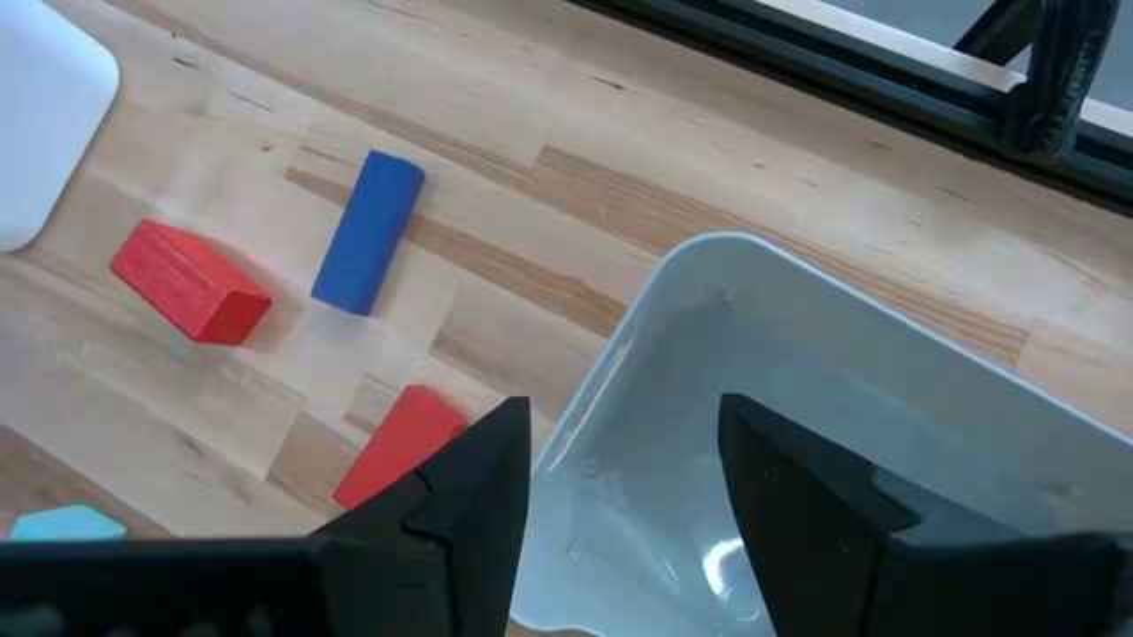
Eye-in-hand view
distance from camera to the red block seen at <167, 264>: 261 millimeters.
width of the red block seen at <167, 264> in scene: 39 millimeters.
